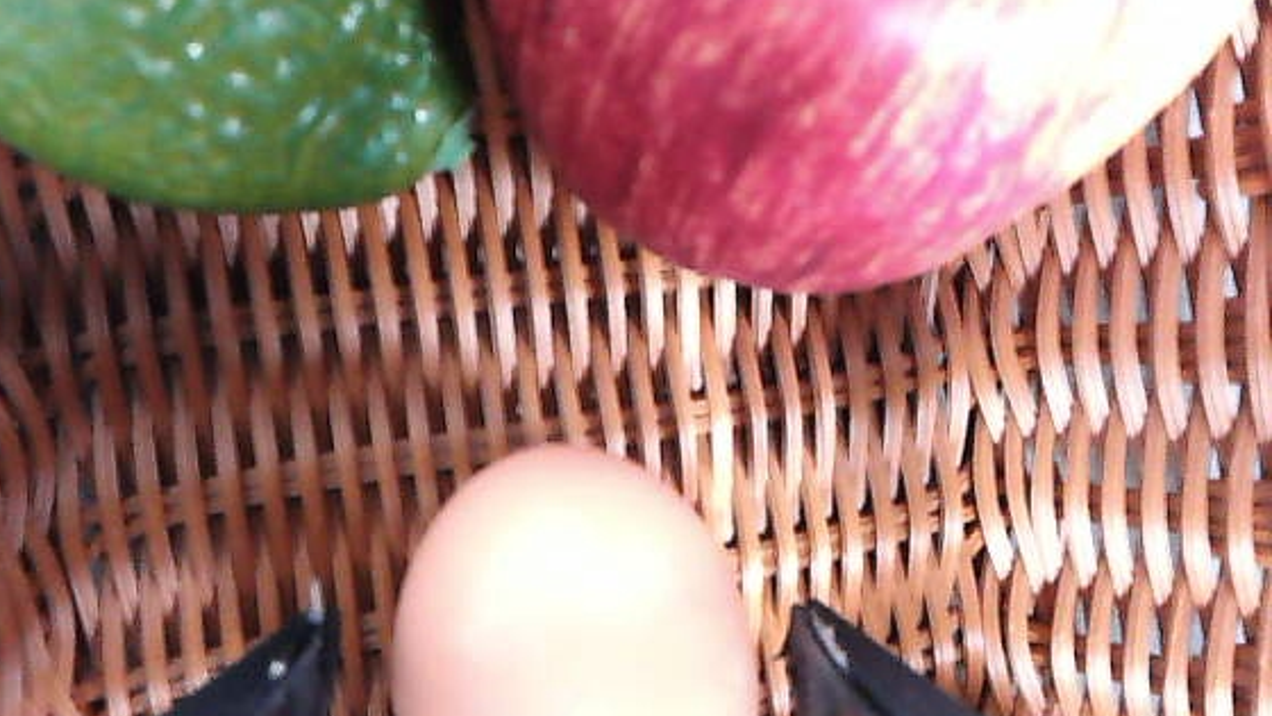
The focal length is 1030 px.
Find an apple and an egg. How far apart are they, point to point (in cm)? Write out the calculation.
Apple: at (864, 48), depth: about 7.6 cm
Egg: at (578, 680), depth: about 11.0 cm
Difference across the image: about 6.0 cm
Depth difference = 11.0 - 7.6 = 3.4 cm
Straight-line distance = sqrt(difference across the image^2 + depth difference^2) = sqrt(6.0^2 + 3.4^2) = 6.9 cm
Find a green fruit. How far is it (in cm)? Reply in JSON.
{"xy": [137, 12], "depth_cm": 8.8}
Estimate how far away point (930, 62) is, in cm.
7.6
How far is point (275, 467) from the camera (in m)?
0.140
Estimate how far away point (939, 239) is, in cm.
9.4
